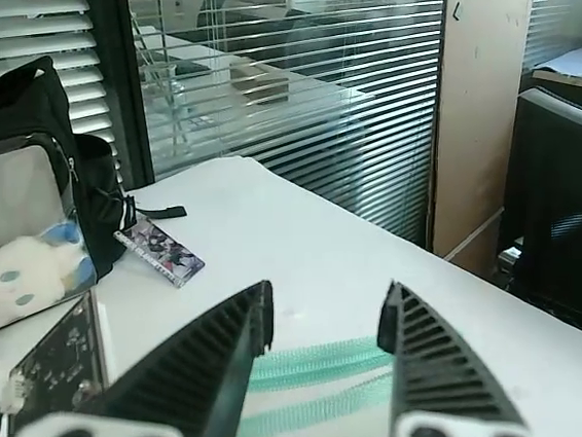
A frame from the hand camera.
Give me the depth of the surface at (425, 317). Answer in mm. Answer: 116
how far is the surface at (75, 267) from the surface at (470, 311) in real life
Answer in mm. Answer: 423
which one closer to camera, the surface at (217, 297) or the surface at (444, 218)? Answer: surface at (217, 297)
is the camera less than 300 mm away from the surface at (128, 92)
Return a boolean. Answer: False
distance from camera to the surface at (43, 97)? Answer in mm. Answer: 452
